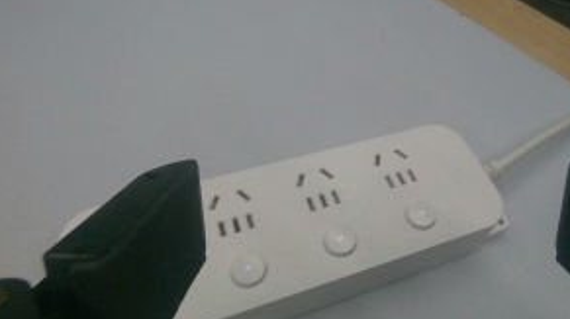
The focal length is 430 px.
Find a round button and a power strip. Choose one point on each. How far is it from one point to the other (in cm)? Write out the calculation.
Round button: pixel (247, 271), depth ≈ 17.8 cm
Power strip: pixel (337, 220), depth ≈ 19.8 cm
Gap across the image ≈ 4.2 cm
Depth gap = 19.8 − 17.8 = 2.0 cm
Total distance = √(gap across the image² + depth gap²) = √(4.2² + 2.0²) = 4.7 cm
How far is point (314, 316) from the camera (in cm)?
20.2
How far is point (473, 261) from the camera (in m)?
0.23
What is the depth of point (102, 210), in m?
0.07
